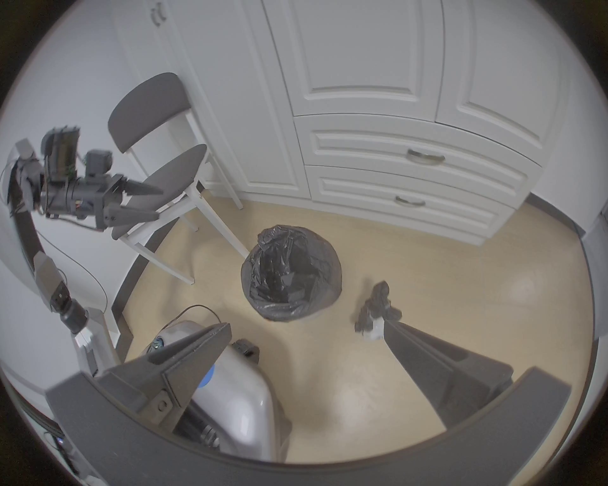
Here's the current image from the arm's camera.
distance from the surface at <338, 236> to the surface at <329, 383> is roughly 54.4 cm
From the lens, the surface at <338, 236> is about 69.0 cm away.
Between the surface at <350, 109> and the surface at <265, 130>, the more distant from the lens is the surface at <265, 130>.
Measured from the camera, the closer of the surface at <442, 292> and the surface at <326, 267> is the surface at <326, 267>.
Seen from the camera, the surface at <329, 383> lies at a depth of 41.0 cm.
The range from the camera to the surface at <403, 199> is 52.4 cm.
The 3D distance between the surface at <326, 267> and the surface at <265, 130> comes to 51.4 cm.
